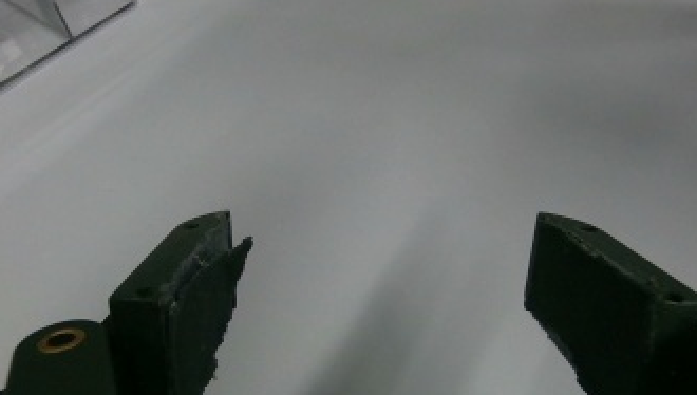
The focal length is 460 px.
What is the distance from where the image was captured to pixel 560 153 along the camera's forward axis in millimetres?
215

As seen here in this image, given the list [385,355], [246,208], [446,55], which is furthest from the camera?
[446,55]

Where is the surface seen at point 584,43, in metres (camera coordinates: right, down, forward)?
(0.132, -0.086, 0.260)

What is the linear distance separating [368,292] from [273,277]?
0.118ft

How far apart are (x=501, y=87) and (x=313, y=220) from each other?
12.3 cm

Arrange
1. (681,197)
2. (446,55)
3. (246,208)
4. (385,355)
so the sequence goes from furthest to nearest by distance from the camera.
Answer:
1. (446,55)
2. (681,197)
3. (246,208)
4. (385,355)

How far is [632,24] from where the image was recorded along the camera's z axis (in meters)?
0.274

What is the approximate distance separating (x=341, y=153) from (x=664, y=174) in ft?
0.495

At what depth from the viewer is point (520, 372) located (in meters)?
0.160

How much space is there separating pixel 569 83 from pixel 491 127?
0.058m

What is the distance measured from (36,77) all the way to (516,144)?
22.5 cm

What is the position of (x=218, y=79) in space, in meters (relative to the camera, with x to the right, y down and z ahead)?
(-0.062, -0.056, 0.220)

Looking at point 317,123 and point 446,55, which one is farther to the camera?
point 446,55

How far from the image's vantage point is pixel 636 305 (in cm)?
7.0

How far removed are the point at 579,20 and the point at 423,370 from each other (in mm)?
227

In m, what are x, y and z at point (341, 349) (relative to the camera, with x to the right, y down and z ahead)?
(-0.003, 0.053, 0.158)

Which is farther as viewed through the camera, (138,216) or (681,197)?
(681,197)

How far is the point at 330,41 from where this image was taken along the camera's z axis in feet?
0.793

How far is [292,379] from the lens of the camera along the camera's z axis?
15.1 centimetres

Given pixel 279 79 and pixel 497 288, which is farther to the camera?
pixel 279 79

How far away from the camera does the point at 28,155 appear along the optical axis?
18.9 cm

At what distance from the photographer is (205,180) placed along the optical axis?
0.623 feet

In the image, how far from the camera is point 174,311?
6.8 cm
